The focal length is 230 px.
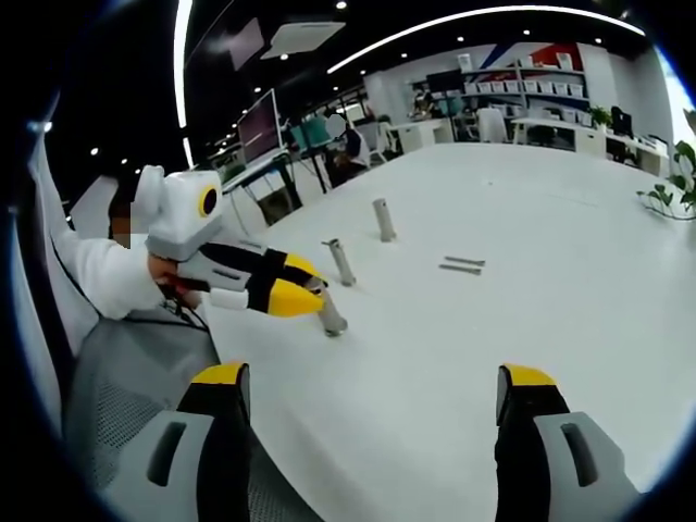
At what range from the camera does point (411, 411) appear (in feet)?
0.48

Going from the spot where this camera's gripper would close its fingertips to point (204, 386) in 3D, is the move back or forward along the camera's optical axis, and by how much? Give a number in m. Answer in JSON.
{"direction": "back", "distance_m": 0.055}

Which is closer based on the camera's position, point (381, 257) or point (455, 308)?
point (455, 308)

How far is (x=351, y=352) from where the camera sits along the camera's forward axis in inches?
8.26

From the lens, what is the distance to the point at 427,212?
1.325ft

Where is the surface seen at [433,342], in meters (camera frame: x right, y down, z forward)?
(0.063, 0.070, 0.193)

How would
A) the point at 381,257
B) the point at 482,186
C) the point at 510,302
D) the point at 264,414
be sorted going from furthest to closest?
the point at 482,186 → the point at 381,257 → the point at 510,302 → the point at 264,414

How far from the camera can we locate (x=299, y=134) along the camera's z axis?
1.73 meters

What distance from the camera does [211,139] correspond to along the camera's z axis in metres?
3.67

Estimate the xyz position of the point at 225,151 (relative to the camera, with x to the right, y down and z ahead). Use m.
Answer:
(-3.081, -2.534, 3.996)

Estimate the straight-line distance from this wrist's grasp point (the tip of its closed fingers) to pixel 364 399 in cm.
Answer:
6.4

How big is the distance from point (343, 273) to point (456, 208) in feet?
0.82

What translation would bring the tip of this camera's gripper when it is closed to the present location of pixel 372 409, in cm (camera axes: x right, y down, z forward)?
(0.3, 5.3, 3.2)

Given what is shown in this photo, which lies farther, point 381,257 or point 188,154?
point 188,154

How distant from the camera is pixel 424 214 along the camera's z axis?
1.306 ft

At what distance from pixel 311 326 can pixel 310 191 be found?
2138mm

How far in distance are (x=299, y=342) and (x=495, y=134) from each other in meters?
4.31

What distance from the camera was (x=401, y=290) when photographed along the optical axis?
26.0 centimetres

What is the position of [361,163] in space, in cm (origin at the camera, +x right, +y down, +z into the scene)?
(-2.3, -113.5, 239.6)

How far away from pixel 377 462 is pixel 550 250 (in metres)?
0.30

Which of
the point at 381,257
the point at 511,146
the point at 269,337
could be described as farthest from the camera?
the point at 511,146

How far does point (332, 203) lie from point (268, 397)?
512 millimetres

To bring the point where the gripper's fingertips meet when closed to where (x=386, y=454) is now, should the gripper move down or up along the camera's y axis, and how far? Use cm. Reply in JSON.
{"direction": "down", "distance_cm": 7.4}

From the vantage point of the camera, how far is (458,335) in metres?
0.19

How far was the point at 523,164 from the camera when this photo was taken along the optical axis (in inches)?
20.08

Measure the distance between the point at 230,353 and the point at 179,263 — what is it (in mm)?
157

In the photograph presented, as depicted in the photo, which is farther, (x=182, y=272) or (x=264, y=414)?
(x=264, y=414)
